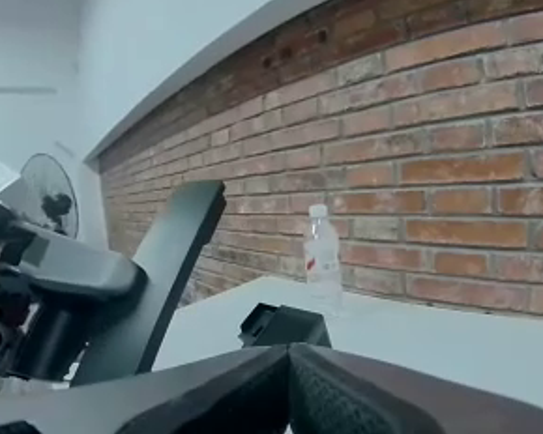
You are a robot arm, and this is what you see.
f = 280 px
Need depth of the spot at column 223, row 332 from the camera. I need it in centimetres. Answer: approx. 54.8 centimetres
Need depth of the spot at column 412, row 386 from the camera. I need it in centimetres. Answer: approx. 7.3 centimetres
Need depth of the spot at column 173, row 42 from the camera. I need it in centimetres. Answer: approx. 86.6 centimetres
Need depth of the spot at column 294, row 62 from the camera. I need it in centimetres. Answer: approx. 68.7 centimetres
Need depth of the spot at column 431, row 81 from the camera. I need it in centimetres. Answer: approx. 46.0 centimetres
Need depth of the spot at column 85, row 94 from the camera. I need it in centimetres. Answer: approx. 207.3 centimetres
